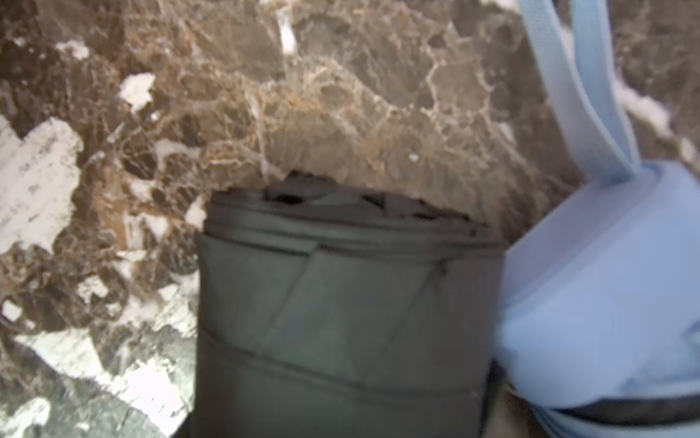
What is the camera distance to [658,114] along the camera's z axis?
0.109 m

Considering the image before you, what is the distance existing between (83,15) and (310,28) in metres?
0.060

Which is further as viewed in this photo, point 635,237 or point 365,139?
point 365,139

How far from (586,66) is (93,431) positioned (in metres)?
0.158

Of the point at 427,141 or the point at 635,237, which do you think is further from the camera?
the point at 427,141

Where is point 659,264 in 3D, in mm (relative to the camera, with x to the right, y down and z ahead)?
(55, 8, 75)

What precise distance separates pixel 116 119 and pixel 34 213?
3.2 centimetres

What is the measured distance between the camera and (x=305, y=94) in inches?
3.75

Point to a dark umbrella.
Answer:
[346, 319]

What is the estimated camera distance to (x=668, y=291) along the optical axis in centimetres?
7.5

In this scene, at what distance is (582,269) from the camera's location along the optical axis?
0.244 ft

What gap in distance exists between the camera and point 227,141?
93mm

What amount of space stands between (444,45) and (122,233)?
9.7 centimetres

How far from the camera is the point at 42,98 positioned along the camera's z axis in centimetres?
8.6

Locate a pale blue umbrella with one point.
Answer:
[655, 325]

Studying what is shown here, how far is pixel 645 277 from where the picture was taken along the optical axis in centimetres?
7.5

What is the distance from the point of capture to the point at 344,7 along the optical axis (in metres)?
0.096

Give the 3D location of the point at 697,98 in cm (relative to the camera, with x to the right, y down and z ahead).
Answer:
(9.0, -2.9, 11.0)
